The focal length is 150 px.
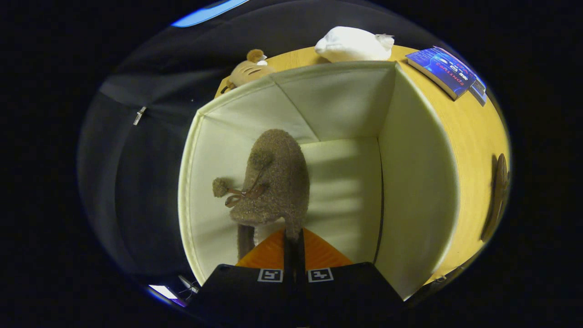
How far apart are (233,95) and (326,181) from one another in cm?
17.8

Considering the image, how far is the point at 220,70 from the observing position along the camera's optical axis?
42.6 cm

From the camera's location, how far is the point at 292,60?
0.33m

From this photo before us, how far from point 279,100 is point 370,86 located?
0.08m

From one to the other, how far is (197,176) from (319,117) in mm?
142

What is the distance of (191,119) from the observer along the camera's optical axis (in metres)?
0.61

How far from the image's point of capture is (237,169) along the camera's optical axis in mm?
173

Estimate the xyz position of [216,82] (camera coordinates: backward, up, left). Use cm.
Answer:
(-50.0, 46.1, 36.6)

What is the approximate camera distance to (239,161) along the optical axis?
0.18m

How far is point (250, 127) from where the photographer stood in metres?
0.17

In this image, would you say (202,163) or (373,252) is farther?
(373,252)

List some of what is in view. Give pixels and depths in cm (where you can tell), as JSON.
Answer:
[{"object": "fuzzy brown shoe", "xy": [278, 177]}, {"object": "open cream storage box", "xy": [410, 182]}, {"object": "blue book", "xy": [444, 70]}, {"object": "plush toy", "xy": [248, 70], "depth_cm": 29.1}, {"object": "wooden table", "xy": [473, 136]}, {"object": "white pillow-like bag", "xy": [353, 44]}]

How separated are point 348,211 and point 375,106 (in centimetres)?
16.1

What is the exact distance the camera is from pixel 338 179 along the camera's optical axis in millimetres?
213

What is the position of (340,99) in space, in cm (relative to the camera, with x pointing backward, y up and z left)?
(-11.0, 6.9, -3.8)

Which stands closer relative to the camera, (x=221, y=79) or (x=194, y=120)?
(x=194, y=120)

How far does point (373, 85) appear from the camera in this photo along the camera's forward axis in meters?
0.08

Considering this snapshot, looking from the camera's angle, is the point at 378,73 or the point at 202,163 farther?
the point at 202,163
